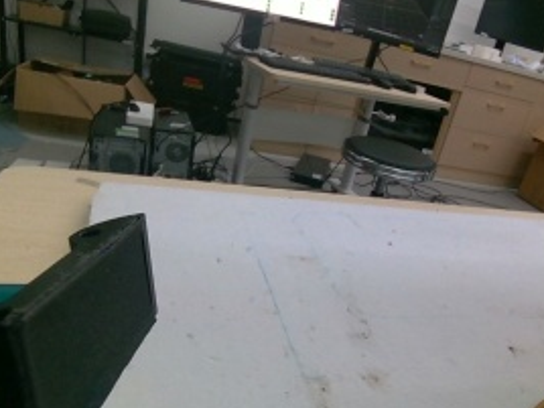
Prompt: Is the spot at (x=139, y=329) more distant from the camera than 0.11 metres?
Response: nope

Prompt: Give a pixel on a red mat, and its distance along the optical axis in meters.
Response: The camera can't see the red mat from here.

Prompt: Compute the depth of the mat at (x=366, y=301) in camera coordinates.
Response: 0.34 metres

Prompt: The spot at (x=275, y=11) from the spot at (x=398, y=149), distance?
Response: 0.72 metres

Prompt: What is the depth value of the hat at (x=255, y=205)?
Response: I don't see the hat anywhere in the frame.

